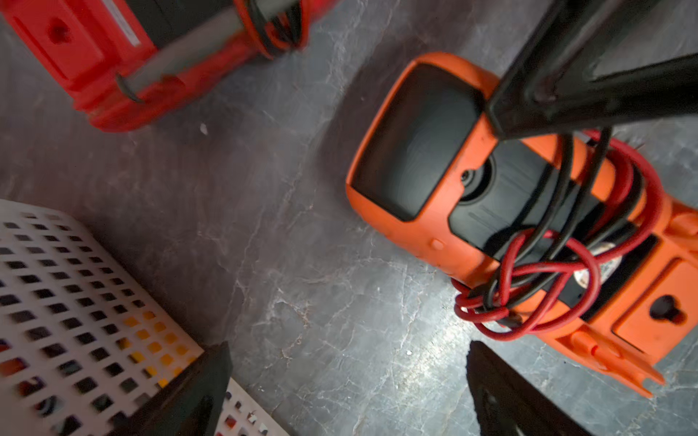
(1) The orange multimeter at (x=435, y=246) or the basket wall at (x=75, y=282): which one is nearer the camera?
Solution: orange multimeter
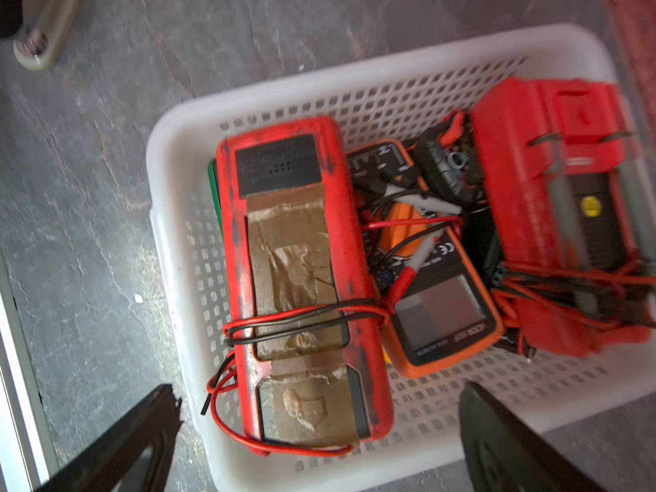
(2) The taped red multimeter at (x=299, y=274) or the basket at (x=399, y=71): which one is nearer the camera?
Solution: taped red multimeter
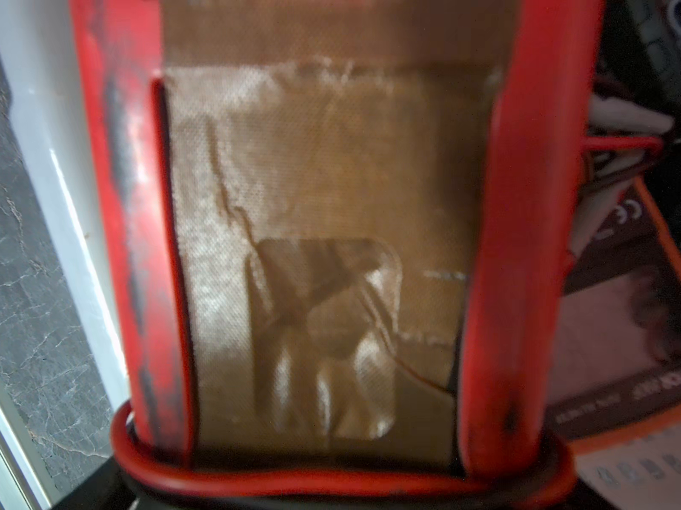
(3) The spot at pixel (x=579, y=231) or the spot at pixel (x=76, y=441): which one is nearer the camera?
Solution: spot at pixel (x=579, y=231)
